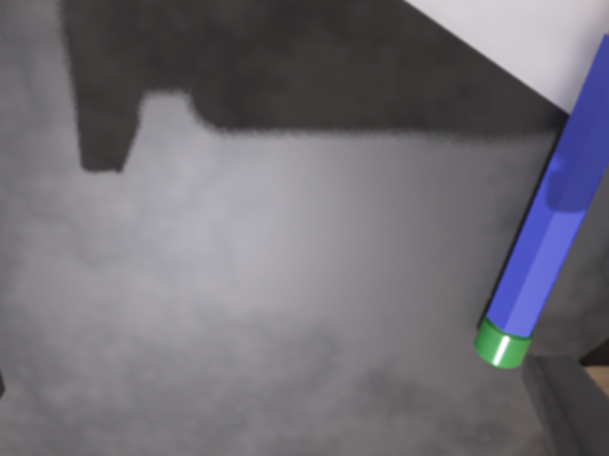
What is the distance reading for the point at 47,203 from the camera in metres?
0.142

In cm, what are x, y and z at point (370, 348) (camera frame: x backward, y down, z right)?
(-15.4, 2.8, 1.5)

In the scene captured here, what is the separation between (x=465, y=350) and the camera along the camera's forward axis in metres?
0.153

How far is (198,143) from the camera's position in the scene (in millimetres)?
135

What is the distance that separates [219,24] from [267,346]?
2.87 inches

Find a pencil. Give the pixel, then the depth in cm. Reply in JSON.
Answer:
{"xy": [580, 160], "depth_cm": 12.2}

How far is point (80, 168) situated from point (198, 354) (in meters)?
0.051

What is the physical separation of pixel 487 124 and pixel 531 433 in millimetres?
81

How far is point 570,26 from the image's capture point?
12.2 cm

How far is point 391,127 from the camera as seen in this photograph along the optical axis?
13.2 cm

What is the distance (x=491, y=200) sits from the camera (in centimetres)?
13.7

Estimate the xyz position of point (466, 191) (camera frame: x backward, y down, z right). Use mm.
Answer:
(-137, -8, 34)

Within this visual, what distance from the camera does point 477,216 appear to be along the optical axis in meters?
0.139

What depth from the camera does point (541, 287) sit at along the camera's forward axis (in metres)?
0.134

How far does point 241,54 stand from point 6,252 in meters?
0.069
